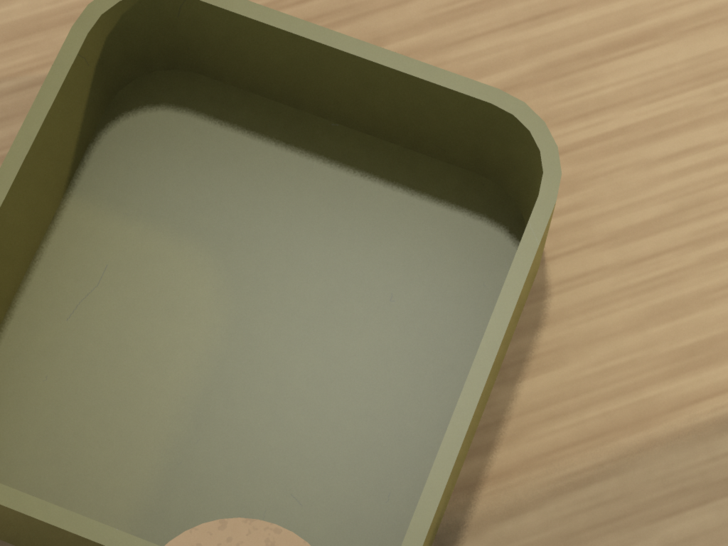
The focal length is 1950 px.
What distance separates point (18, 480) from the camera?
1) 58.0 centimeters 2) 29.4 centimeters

1

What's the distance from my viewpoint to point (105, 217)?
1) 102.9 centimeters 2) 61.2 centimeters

2

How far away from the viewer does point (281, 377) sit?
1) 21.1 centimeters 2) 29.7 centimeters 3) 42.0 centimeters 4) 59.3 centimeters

4

